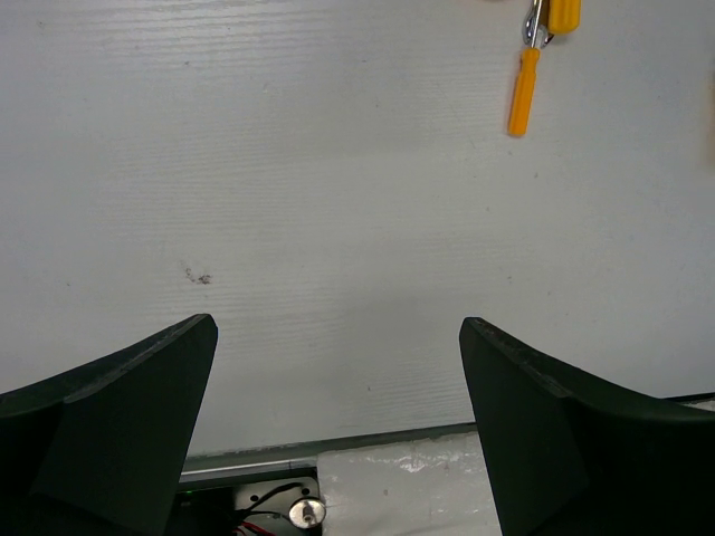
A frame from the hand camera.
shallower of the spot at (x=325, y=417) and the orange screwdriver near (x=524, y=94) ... the orange screwdriver near (x=524, y=94)
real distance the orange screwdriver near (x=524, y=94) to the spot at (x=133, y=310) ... 11.2 inches
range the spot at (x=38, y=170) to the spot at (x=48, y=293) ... 3.0 inches
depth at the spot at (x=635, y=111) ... 11.3 inches
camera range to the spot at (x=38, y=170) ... 9.9 inches
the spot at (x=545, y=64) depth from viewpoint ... 10.7 inches
